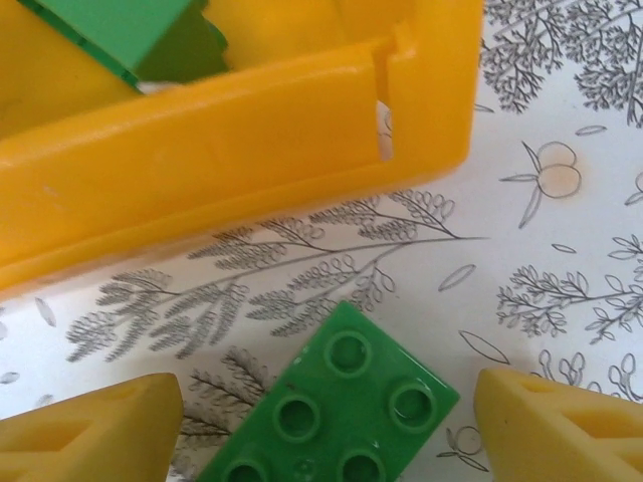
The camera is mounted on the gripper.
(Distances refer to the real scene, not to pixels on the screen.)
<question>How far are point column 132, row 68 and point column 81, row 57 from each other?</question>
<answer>I'd say 48 mm.</answer>
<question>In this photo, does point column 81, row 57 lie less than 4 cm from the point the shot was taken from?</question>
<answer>no</answer>
